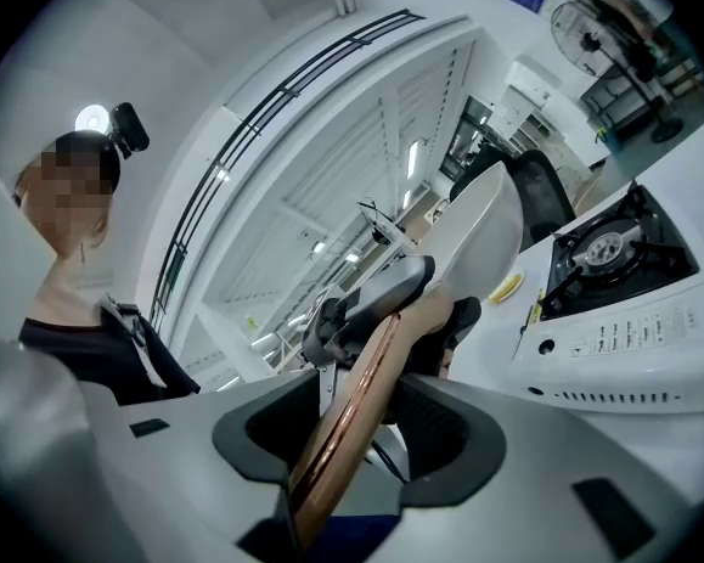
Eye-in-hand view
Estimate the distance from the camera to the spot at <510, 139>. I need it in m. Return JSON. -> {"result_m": 1.98}
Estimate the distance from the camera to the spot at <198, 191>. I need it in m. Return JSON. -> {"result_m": 1.89}
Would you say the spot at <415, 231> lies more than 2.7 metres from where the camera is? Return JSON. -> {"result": true}
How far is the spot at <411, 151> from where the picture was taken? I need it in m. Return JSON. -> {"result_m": 2.81}
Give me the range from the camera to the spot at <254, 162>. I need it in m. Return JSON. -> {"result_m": 1.48}
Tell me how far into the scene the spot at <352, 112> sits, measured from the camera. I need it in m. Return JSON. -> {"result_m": 1.47}
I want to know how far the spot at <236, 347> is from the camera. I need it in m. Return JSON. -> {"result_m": 1.90}
